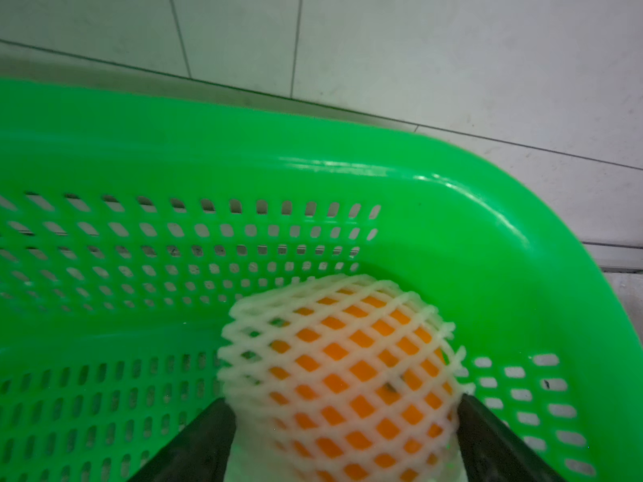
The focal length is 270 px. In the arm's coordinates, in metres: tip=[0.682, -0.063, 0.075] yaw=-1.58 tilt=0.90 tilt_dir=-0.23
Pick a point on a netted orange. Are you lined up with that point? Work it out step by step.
Netted orange: pixel (335, 351)
Where the gripper would land if lowered vertically: (347, 403)
Error right in the picture ≈ -0.008 m
Error up in the picture ≈ 0.015 m
Picture right, in the arm's axes = (cos(yaw), sin(yaw)) = (cos(-1.58), sin(-1.58)) = (-0.009, -1.000)
Picture up, in the arm's axes = (-sin(yaw), cos(yaw)) = (1.000, -0.009)
Move = error right * picture right + error up * picture up = -0.008 * (-0.009, -1.000) + 0.015 * (1.000, -0.009) = (0.015, 0.008) m
Target = tip + move = (0.682, -0.063) + (0.015, 0.008) = (0.697, -0.055) m
Length of the move = sqrt(0.015^2 + 0.008^2) = 0.017 m
Lined up (within 0.02 m)? 0.017 < 0.02, so yes
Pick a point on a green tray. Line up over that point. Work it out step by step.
Green tray: pixel (492, 233)
Where the gripper would land if lowered vertically: (347, 403)
Error right in the picture ≈ 0.040 m
Error up in the picture ≈ 0.049 m
Picture right, in the arm's axes = (cos(yaw), sin(yaw)) = (cos(-1.58), sin(-1.58)) = (-0.009, -1.000)
Picture up, in the arm's axes = (-sin(yaw), cos(yaw)) = (1.000, -0.009)
Move = error right * picture right + error up * picture up = 0.040 * (-0.009, -1.000) + 0.049 * (1.000, -0.009) = (0.049, -0.040) m
Target = tip + move = (0.682, -0.063) + (0.049, -0.040) = (0.731, -0.103) m
Length of the move = sqrt(0.049^2 + (-0.040)^2) = 0.063 m
Already lined up (within 0.02 m)? 0.063 >= 0.02, so no
